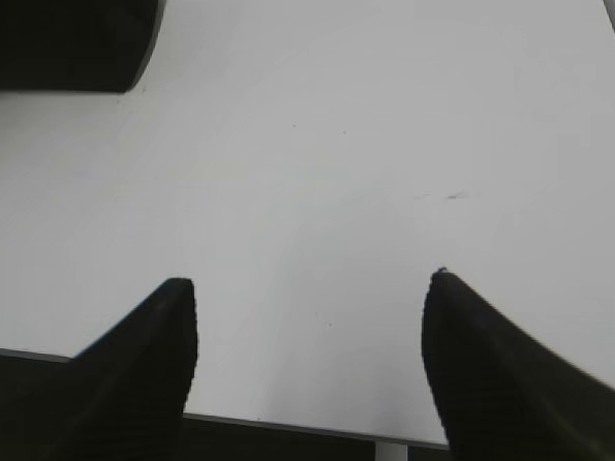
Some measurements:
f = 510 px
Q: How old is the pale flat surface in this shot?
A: I can't tell its age from a photo.
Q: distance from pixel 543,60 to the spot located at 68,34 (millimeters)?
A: 400
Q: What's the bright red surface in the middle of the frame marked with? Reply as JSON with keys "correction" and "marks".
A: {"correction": "the surface is white or light grey, not bright red", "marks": "a few small dark specks"}
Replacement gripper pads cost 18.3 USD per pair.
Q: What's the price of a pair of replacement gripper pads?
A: 18.3 USD per pair
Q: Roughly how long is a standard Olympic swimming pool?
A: An Olympic swimming pool is 50 metres long.
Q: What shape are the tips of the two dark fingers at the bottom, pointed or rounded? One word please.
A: Rounded
